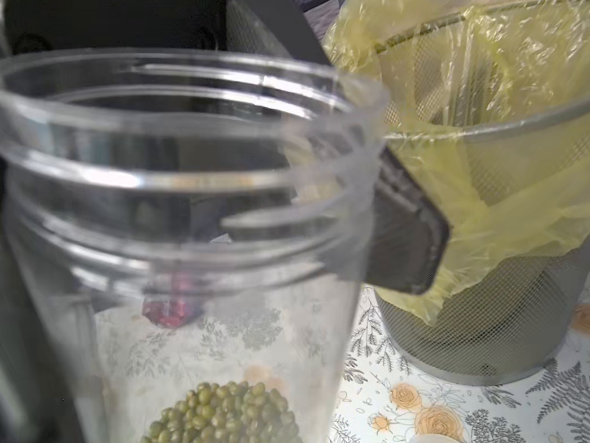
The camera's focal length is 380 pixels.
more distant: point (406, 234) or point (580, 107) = point (580, 107)
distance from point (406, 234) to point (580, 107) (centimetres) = 19.9
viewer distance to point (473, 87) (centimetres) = 41.7
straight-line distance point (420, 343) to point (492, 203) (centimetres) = 20.6
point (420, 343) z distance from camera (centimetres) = 40.5
